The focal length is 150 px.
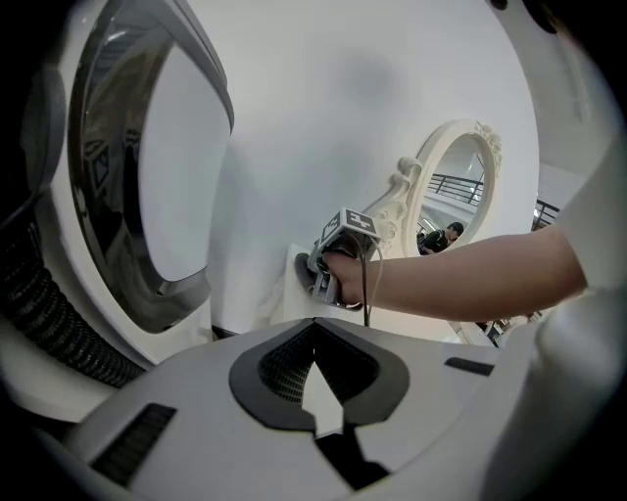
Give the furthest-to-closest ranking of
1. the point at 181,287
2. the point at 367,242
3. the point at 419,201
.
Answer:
1. the point at 419,201
2. the point at 367,242
3. the point at 181,287

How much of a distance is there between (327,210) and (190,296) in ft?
1.293

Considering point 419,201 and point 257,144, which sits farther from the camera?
point 419,201

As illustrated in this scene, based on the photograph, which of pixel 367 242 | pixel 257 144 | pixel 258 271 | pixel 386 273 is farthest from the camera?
pixel 258 271

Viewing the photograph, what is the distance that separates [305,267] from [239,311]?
499 millimetres

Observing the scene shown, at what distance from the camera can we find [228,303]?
23.57 inches

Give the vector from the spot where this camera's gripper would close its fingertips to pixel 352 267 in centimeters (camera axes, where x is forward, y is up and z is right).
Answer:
(12.1, 2.4, 5.5)

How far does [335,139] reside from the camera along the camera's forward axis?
1.118 ft

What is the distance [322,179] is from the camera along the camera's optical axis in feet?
1.290

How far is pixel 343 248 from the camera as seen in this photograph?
9.97 inches

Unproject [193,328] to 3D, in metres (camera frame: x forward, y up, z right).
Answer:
(0.179, -0.125, -0.188)

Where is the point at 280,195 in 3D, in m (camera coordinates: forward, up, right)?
(0.402, 0.154, -0.091)

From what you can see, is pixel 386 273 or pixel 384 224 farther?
pixel 384 224

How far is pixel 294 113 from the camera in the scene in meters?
0.297

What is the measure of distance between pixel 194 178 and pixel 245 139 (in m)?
0.302

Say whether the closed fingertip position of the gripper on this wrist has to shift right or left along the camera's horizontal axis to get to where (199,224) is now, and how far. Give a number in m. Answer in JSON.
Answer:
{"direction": "left", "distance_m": 0.159}

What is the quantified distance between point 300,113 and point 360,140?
176mm

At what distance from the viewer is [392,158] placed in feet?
1.224

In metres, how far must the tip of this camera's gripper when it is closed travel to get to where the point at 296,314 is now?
0.172

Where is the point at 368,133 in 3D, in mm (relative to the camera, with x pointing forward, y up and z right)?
(336, 324, 157)

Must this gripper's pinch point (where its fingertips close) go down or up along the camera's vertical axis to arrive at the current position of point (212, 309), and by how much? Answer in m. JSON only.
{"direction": "down", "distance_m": 0.246}

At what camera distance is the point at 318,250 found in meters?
0.260

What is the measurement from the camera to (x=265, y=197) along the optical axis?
0.400 meters

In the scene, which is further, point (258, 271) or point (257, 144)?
point (258, 271)

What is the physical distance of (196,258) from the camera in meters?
0.181

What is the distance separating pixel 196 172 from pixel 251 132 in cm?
30.2

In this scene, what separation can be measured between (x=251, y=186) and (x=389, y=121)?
1.449 ft
